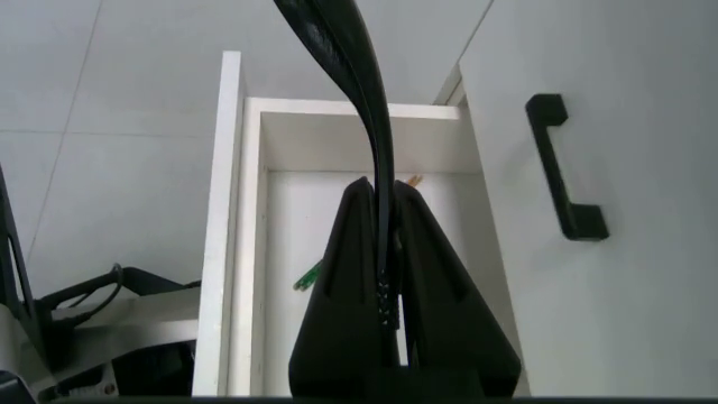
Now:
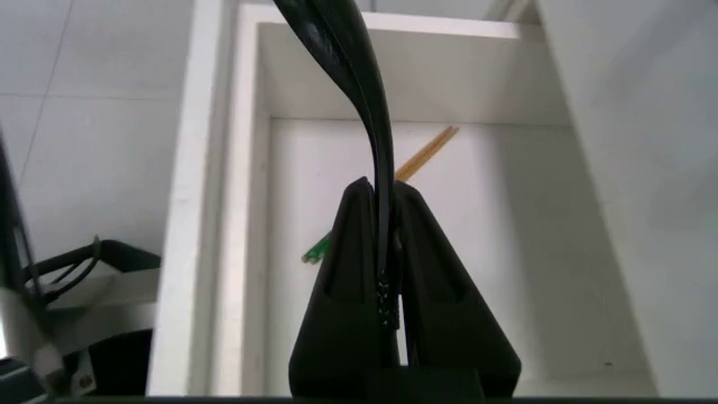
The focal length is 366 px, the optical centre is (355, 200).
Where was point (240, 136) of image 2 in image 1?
[248, 202]
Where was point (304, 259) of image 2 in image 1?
[295, 287]
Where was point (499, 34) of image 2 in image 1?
[445, 116]
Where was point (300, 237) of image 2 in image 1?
[292, 269]
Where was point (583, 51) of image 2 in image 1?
[495, 142]
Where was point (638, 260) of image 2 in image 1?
[523, 296]
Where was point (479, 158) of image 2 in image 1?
[439, 202]
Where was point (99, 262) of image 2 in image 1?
[122, 287]
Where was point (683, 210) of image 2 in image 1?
[542, 265]
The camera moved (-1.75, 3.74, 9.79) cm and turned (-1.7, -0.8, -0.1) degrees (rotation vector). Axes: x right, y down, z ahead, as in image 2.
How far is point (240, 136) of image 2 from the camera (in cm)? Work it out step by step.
Same point in image 1: (248, 202)
Lens distortion: small
Corrected for the turn = (248, 202) rotated by (1.7, 0.8, 0.1) degrees = (254, 191)
Parallax in y = 191 - 136 = 55 px
Pixels from centre = 191 - 200 = -9 px
Depth = (focal length * move down - pixels from centre * move ahead) / parallax = (366 * 3.74 - (-9) * 9.79) / 55 = (1368.84 - (-88.11)) / 55 = 1456.95 / 55 = 26.5 cm
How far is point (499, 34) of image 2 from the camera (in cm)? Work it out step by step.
Same point in image 1: (445, 116)
Lens distortion: small
Corrected for the turn = (445, 116) rotated by (1.7, 0.8, 0.1) degrees = (451, 104)
Parallax in y = 104 - 34 = 70 px
Pixels from centre = 104 - 200 = -96 px
Depth = (focal length * move down - pixels from centre * move ahead) / parallax = (366 * 3.74 - (-96) * 9.79) / 70 = (1368.84 - (-939.84)) / 70 = 2308.68 / 70 = 33.0 cm
